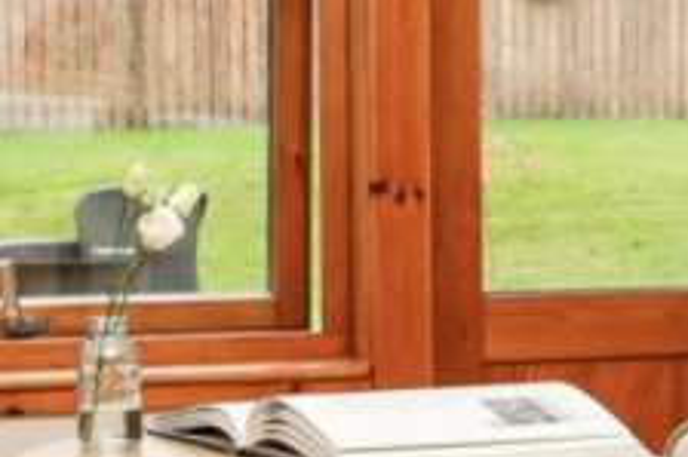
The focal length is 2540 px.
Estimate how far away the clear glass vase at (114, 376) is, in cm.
211.1
